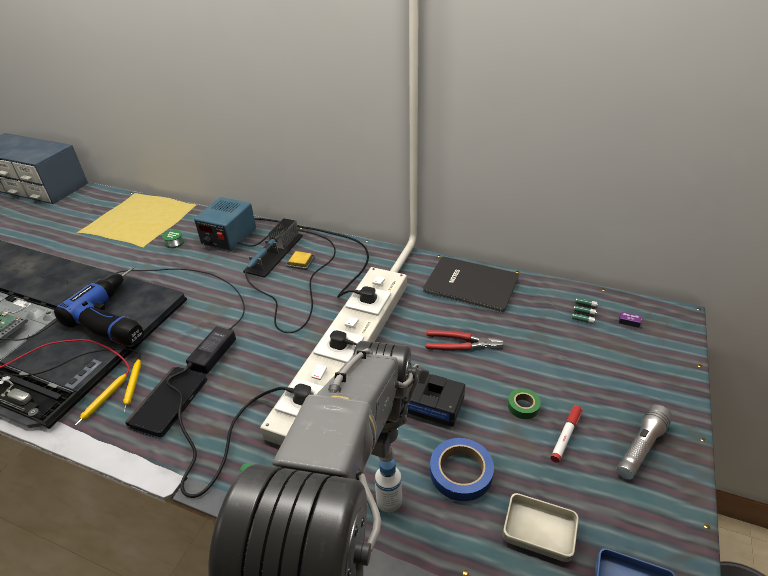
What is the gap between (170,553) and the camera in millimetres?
1709

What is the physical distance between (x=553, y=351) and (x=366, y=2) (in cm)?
87.6

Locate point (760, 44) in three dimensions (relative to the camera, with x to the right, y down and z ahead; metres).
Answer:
(0.682, -0.441, 1.003)

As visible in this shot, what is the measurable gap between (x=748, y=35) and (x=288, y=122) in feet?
3.418

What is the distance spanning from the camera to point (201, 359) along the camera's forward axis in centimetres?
119.7

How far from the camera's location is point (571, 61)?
113.9cm

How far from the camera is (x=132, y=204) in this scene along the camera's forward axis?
1788 mm

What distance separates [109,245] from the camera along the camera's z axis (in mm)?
1609

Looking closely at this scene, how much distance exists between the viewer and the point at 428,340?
1.263m

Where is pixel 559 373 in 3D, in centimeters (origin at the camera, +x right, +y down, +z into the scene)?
(37.2, 18.1, 117.3)

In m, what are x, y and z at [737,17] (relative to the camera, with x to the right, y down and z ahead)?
(0.634, -0.485, 0.992)

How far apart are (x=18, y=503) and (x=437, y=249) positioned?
163.6 cm

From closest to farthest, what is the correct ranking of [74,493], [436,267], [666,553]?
[666,553] → [436,267] → [74,493]

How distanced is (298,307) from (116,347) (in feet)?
1.369

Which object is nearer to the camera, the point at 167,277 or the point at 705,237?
the point at 705,237

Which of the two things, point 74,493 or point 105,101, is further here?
point 74,493

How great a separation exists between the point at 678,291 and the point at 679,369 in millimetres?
267

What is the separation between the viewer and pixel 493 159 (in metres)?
1.334

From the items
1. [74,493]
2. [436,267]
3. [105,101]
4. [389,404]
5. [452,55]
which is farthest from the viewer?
[74,493]

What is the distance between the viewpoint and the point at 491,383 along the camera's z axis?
115.9cm

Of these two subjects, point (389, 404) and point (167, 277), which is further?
point (167, 277)

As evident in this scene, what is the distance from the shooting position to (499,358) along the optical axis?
47.73 inches

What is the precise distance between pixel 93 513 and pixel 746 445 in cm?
201.8
